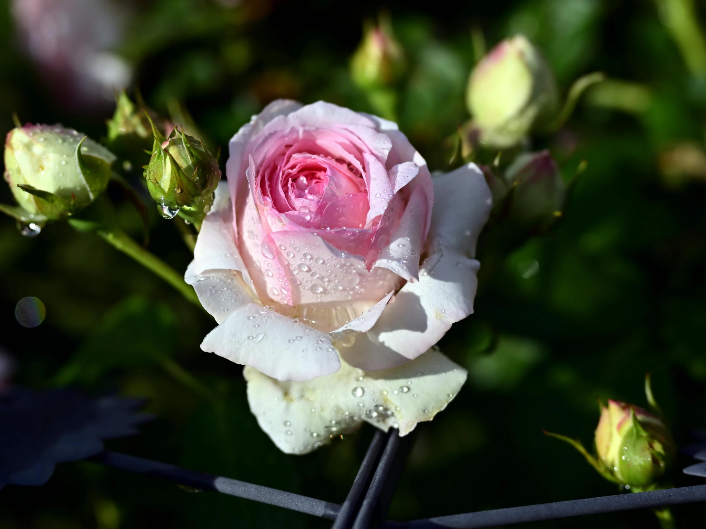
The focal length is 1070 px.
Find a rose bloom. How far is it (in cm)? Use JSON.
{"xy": [336, 271], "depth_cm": 23.6}
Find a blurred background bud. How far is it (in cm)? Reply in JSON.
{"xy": [630, 446], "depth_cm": 24.6}
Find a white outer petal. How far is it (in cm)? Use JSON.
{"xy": [351, 405], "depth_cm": 24.0}
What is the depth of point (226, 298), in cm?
23.8
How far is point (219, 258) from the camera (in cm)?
23.7
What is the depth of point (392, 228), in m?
0.241
